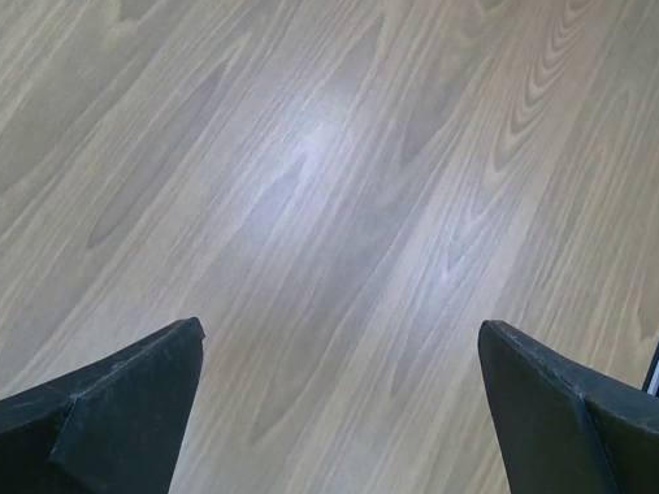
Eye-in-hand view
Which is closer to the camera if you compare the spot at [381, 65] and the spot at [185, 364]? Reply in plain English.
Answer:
It looks like the spot at [185, 364] is nearer.
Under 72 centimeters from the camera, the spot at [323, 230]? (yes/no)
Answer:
Yes
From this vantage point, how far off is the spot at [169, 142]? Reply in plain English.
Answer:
Around 34.6 centimeters.
